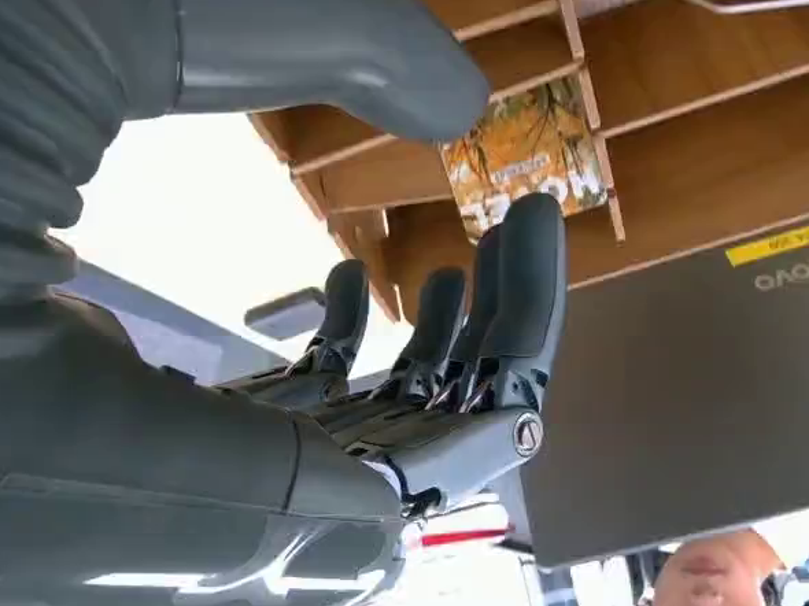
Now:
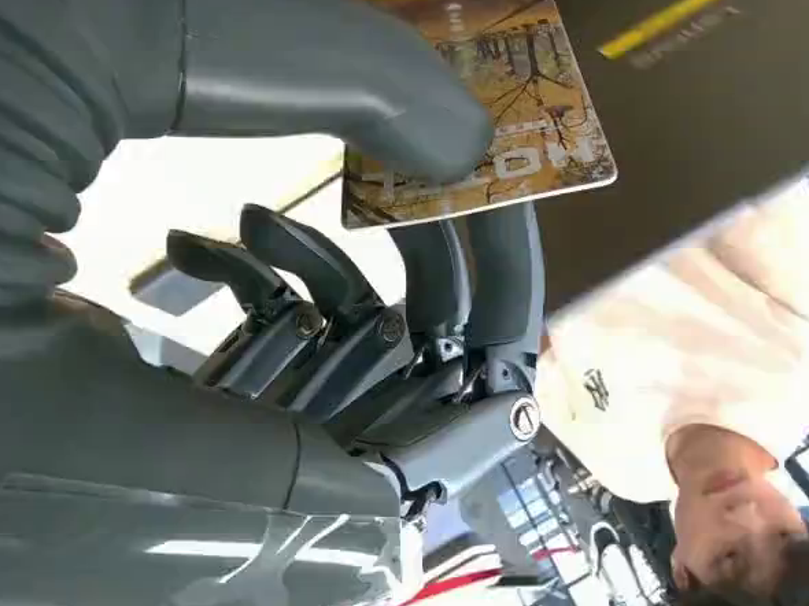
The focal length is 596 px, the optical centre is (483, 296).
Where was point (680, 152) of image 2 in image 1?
[773, 420]
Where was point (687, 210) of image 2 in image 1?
[763, 493]
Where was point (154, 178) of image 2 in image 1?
[288, 251]
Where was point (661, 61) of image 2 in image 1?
[782, 292]
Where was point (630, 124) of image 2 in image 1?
[734, 360]
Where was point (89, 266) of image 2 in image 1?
[219, 304]
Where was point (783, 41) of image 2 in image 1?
out of view
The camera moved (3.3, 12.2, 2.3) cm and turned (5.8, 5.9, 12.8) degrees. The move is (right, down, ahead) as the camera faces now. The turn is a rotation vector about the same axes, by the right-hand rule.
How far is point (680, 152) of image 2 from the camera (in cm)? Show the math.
In image 1: (773, 420)
Lens distortion: small
Without the rotation = (773, 420) rotated by (-5.8, -5.9, -12.8) degrees = (732, 417)
Disparity in y = 417 − 152 = 265 px
Pixels from centre = 417 − 296 = 121 px
Depth = (focal length × move down − pixels from centre × move ahead) / disparity = (596 × 12.2 − 121 × 2.3) / 265 = (7271.2 − 278.3) / 265 = 6992.9 / 265 = 26.4 cm
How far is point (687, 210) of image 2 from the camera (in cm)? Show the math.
In image 1: (763, 493)
Lens distortion: small
Without the rotation = (763, 493) rotated by (-5.8, -5.9, -12.8) degrees = (742, 491)
Disparity in y = 491 − 210 = 281 px
Pixels from centre = 491 − 296 = 195 px
Depth = (focal length × move down − pixels from centre × move ahead) / disparity = (596 × 12.2 − 195 × 2.3) / 281 = (7271.2 − 448.5) / 281 = 6822.7 / 281 = 24.3 cm
